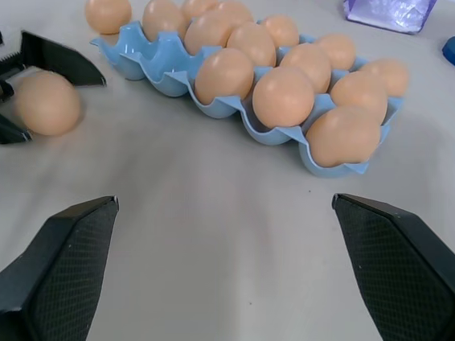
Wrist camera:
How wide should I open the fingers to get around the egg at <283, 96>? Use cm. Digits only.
4
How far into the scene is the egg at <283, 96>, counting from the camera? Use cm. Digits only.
21
